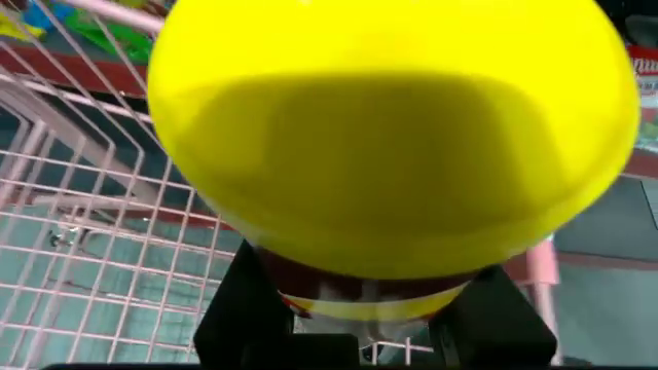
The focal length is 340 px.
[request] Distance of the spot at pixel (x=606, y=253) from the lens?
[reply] 919mm
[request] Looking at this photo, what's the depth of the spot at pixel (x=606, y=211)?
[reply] 971mm
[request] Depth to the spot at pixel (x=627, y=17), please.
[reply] 593mm
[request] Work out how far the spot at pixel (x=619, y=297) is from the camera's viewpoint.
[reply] 950mm
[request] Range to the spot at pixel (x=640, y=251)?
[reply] 946mm
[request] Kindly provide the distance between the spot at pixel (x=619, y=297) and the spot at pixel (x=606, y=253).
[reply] 148mm
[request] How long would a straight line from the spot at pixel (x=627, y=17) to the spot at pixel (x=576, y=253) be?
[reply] 587mm
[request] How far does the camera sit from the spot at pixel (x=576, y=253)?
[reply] 906mm
